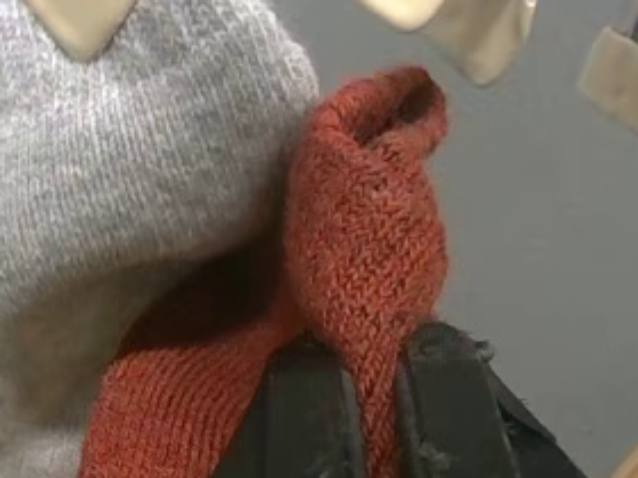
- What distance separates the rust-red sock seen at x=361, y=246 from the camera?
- roughly 3.3 inches
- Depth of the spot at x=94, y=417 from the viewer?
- roughly 3.8 inches
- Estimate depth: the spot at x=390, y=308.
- roughly 3.4 inches
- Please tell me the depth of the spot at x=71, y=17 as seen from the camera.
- roughly 3.6 inches
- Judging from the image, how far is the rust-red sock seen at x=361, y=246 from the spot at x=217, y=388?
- roughly 0.9 inches
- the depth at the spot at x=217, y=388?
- roughly 3.7 inches
